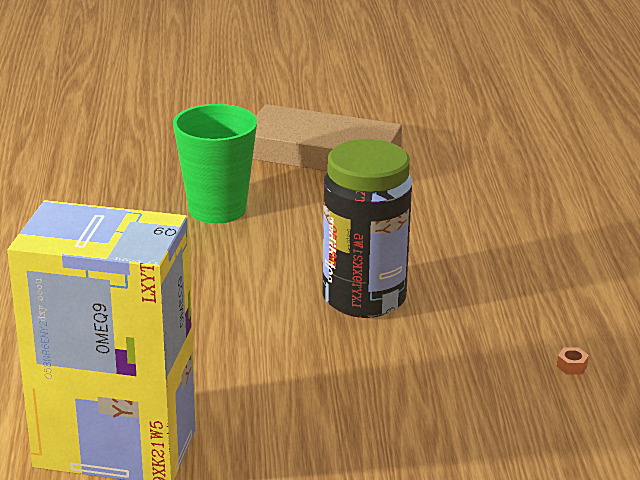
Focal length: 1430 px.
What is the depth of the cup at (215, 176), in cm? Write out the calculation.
Physical size ~ 10.1 cm
Opposite edges: (215, 104), (215, 223)
Apparent size = 223 - 104 = 119 px
Depth = focal length * physical size / apparent size = 1430 * 10.1 / 119 = 121.4 cm
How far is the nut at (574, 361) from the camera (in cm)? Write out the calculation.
Physical size ~ 2.1 cm
Opposite edges: (557, 361), (587, 361)
Apparent size = 587 - 557 = 30 px
Depth = focal length * physical size / apparent size = 1430 * 2.1 / 30 = 100.1 cm
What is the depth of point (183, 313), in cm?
89.1
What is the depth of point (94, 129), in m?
1.350
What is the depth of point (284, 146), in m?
1.283
